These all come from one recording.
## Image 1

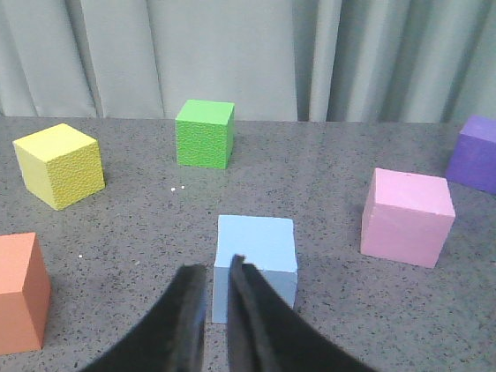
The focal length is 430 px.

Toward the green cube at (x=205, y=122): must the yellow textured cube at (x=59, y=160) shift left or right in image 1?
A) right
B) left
A
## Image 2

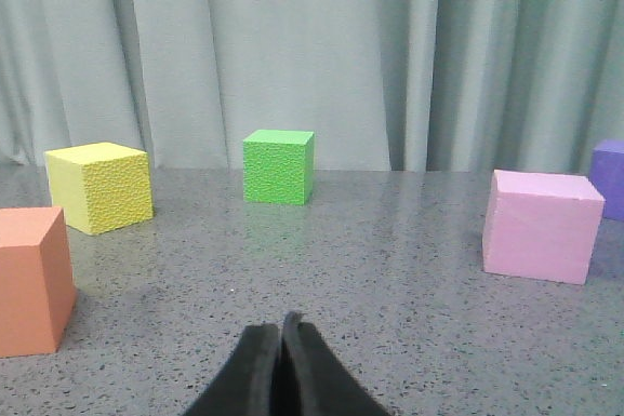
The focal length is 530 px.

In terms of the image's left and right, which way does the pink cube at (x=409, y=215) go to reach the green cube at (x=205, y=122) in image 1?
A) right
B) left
B
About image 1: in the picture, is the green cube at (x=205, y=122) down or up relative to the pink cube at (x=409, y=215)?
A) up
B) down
A
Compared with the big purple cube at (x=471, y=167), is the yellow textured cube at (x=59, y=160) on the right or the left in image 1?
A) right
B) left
B
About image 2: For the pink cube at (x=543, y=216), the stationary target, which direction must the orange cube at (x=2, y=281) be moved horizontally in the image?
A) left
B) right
B
